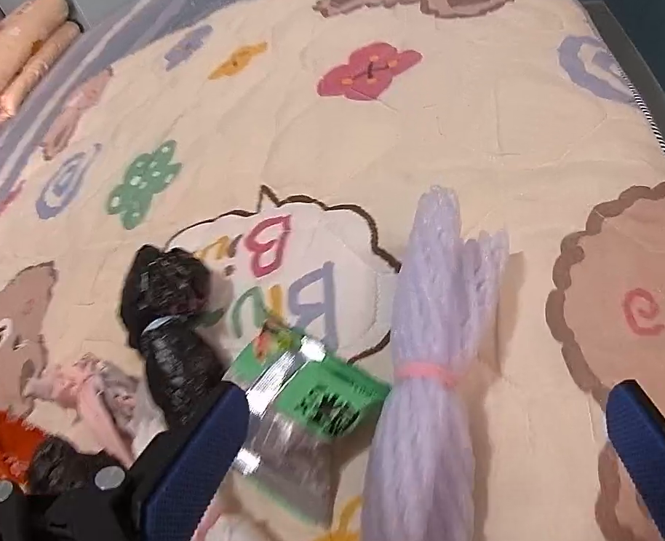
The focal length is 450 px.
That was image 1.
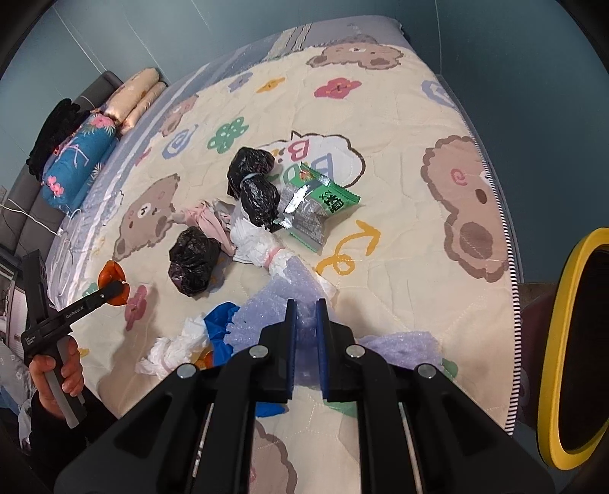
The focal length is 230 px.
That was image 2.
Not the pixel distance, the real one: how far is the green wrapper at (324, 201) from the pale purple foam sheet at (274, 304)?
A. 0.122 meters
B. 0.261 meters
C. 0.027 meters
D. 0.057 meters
A
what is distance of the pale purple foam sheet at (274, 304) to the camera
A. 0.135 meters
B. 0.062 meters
A
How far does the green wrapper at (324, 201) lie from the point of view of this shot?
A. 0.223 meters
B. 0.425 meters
A
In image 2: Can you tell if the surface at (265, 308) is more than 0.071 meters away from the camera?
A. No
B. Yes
B
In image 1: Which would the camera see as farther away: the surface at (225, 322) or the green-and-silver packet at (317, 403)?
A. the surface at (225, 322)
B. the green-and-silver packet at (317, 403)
A
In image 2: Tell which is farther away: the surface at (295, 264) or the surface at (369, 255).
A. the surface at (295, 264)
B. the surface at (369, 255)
B
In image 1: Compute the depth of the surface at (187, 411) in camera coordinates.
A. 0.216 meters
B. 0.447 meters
A
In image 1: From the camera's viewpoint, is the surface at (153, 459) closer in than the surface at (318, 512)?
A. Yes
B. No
A
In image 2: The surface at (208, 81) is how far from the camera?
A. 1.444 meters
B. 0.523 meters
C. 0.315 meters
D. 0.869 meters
D
